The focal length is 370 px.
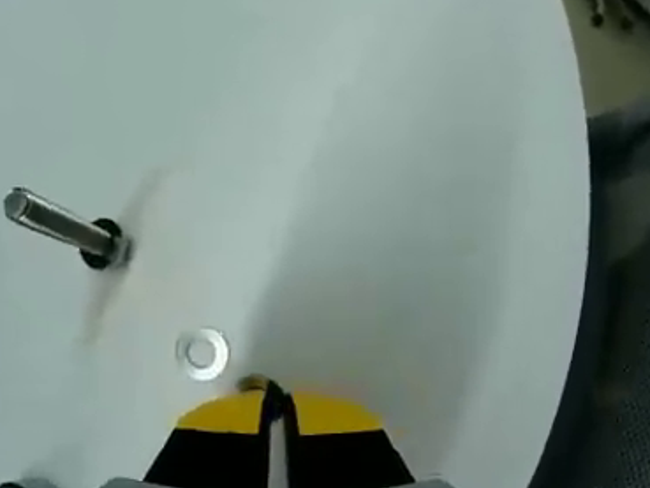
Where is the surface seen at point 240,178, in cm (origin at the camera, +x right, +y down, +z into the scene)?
(-3.2, -2.5, 14.0)

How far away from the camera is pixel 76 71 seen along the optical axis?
0.14m

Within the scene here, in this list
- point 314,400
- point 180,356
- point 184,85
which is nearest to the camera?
point 314,400

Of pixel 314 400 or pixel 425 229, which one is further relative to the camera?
pixel 425 229

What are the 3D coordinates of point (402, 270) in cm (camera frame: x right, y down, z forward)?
(2.9, 1.0, 13.8)

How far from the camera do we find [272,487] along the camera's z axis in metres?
0.12

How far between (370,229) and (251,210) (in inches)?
1.80

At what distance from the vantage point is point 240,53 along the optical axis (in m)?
0.15

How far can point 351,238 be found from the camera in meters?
0.14

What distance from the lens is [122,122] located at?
0.14m

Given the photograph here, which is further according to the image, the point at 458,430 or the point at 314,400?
the point at 458,430

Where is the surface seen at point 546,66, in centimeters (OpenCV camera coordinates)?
(13.2, -9.8, 16.9)

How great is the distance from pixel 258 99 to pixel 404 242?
84 mm

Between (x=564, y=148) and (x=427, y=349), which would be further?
(x=564, y=148)

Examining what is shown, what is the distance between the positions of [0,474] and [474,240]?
0.25 metres

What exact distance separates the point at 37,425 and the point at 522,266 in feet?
0.72

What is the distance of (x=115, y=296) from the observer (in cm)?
12.6

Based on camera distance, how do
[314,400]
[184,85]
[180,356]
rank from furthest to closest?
[184,85], [180,356], [314,400]

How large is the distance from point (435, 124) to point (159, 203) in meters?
0.12

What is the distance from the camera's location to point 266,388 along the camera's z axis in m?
0.12

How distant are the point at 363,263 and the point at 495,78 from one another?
119 millimetres

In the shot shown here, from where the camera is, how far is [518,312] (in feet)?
0.45

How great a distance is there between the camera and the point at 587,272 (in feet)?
0.48
